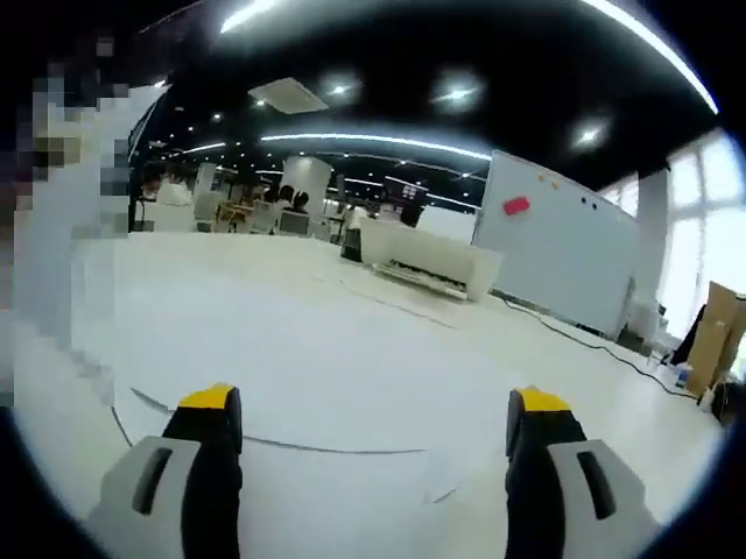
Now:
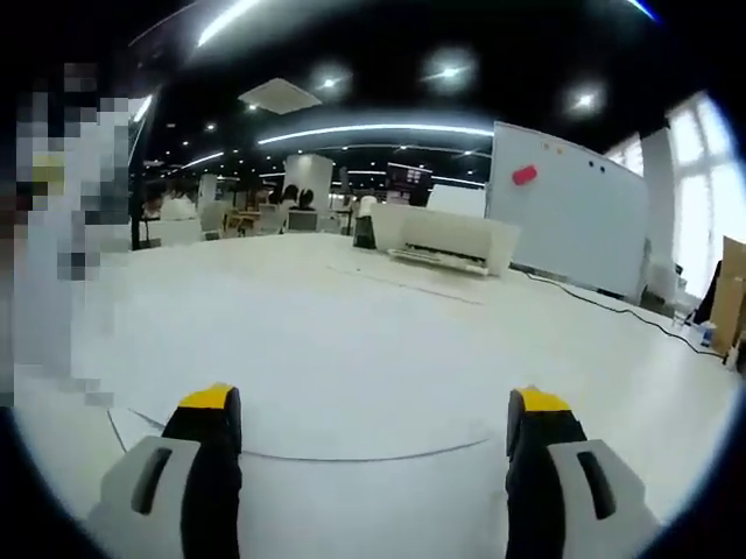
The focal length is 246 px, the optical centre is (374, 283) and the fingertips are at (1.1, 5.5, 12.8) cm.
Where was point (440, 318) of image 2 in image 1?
[413, 337]
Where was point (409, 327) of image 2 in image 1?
[383, 342]
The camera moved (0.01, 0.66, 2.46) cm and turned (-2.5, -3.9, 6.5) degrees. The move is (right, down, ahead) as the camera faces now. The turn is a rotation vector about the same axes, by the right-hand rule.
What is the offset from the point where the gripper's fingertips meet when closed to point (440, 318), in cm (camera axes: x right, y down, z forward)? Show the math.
Same point in image 1: (413, 337)
Lens distortion: small
With the camera's turn undone = (413, 337) rotated by (2.5, 3.9, -6.5) degrees = (435, 321)
Parallax in x = 435 - 440 = -5 px, too small to triangulate
Depth ≈ 28.0 cm
Right of the camera ≈ 7.8 cm
Down from the camera ≈ 4.2 cm
From the fingertips = (right, down, depth) - fingertips = (7.8, 4.2, 28.0) - (1.1, 5.5, 12.8) = (6.7, -1.3, 15.2) cm
Would the fingertips close on that exact spot? no
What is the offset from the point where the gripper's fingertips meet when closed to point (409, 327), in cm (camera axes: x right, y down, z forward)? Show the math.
Same point in image 1: (383, 342)
Lens distortion: small
With the camera's turn undone = (383, 342) rotated by (2.5, 3.9, -6.5) degrees = (406, 329)
Parallax in x = 406 - 409 = -3 px, too small to triangulate
Depth ≈ 24.5 cm
Right of the camera ≈ 3.6 cm
Down from the camera ≈ 4.5 cm
From the fingertips = (right, down, depth) - fingertips = (3.6, 4.5, 24.5) - (1.1, 5.5, 12.8) = (2.5, -1.0, 11.7) cm
Would the fingertips close on that exact spot? no
